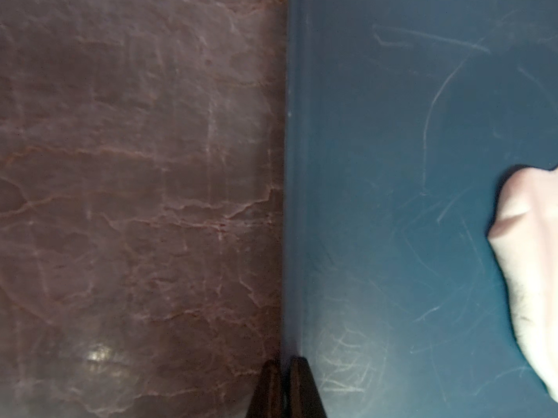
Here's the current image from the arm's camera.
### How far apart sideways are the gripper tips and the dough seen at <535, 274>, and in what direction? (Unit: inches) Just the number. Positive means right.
4.0

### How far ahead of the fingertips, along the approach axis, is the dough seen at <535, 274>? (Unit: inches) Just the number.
1.0

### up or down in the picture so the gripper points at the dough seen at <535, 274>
up

